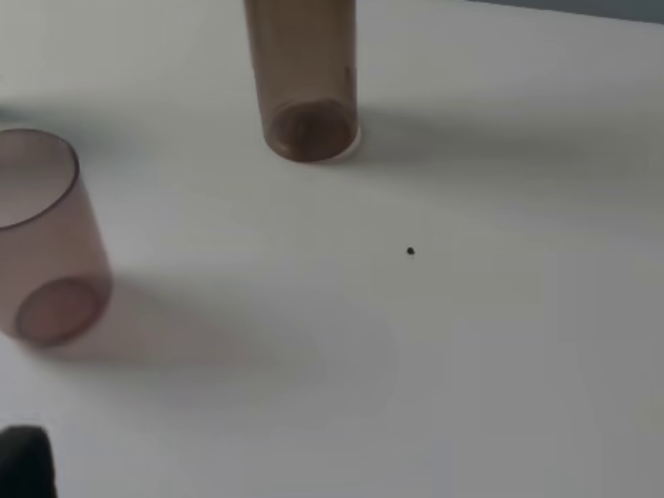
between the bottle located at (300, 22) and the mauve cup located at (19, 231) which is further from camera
bottle
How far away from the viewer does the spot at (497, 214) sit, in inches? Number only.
19.7
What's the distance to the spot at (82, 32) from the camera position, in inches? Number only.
25.8
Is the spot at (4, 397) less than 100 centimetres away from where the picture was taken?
yep
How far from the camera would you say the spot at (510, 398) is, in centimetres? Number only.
41.6
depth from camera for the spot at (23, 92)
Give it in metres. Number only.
0.608
